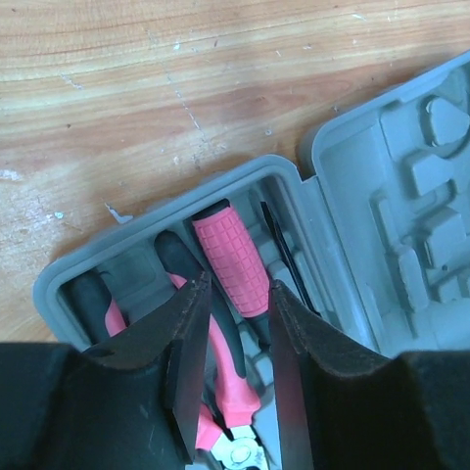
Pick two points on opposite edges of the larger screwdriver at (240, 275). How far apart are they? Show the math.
True size ≈ 2.1 cm
Opposite edges: (221, 285), (262, 265)
Size in the image = √((262 − 221)² + (285 − 265)²) = 46 px
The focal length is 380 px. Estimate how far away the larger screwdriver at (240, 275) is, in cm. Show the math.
Distance = focal length × true size / size in the image = 380 × 2.1 / 46 = 17.3 cm
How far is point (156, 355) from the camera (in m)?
0.071
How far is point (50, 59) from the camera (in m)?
0.151
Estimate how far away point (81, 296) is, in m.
0.152
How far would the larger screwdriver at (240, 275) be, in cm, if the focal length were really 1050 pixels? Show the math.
Distance = focal length × true size / size in the image = 1050 × 2.1 / 46 = 47.9 cm
